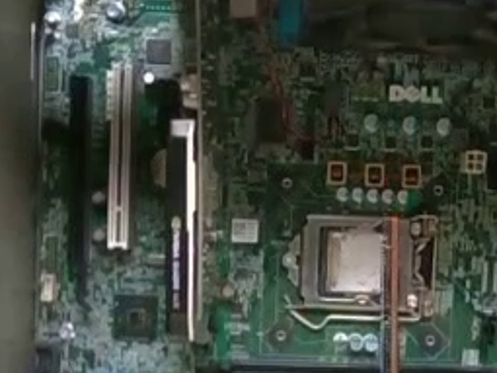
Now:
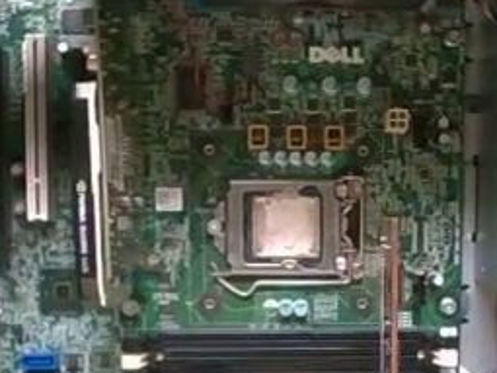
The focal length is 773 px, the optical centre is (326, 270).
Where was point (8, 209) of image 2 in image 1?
[87, 235]
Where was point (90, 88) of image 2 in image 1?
[189, 126]
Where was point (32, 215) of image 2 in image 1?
[112, 243]
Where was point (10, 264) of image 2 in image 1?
[86, 289]
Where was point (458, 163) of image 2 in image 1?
out of view
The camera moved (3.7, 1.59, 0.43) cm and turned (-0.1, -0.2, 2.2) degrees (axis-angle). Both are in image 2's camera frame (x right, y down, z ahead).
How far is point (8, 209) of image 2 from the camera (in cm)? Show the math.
In image 1: (87, 235)
Lens distortion: small
Without the rotation = (87, 235) rotated by (0.1, 0.2, -2.2) degrees = (89, 243)
Parallax in x = 89 - 8 = 81 px
Pixels from centre = 89 - 326 = -237 px
Depth = (focal length * move right - pixels from centre * move ahead) / parallax = (773 * 3.7 - (-237) * 0.43) / 81 = (2860.1 - (-101.91)) / 81 = 2962.01 / 81 = 36.6 cm
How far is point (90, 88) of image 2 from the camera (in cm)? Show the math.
In image 1: (189, 126)
Lens distortion: small
Without the rotation = (189, 126) rotated by (0.1, 0.2, -2.2) degrees = (186, 130)
Parallax in x = 186 - 90 = 96 px
Pixels from centre = 186 - 326 = -140 px
Depth = (focal length * move right - pixels from centre * move ahead) / parallax = (773 * 3.7 - (-140) * 0.43) / 96 = (2860.1 - (-60.2)) / 96 = 2920.3 / 96 = 30.4 cm
